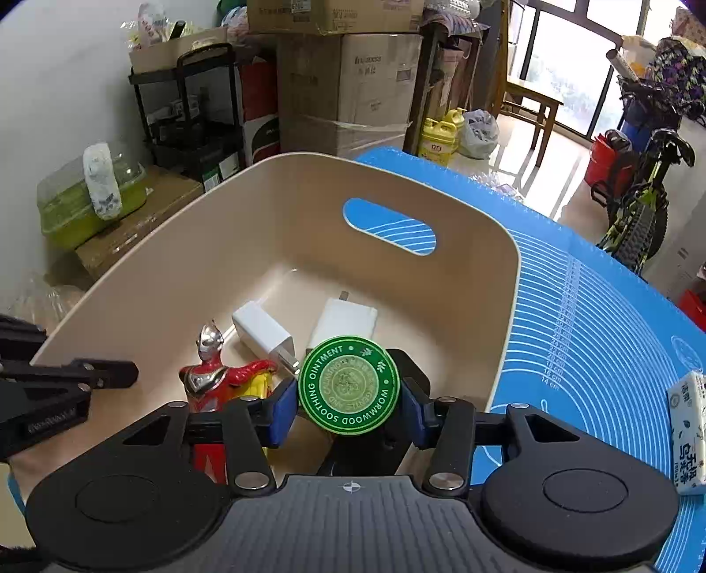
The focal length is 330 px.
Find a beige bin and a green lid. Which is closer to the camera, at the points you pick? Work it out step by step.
Beige bin: pixel (270, 237), depth ≈ 28.1 cm
Green lid: pixel (349, 378), depth ≈ 13.7 cm
Depths: 13.7 < 28.1
Answer: green lid
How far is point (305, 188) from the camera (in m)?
0.256
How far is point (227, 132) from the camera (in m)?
0.851
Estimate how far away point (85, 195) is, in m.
0.599
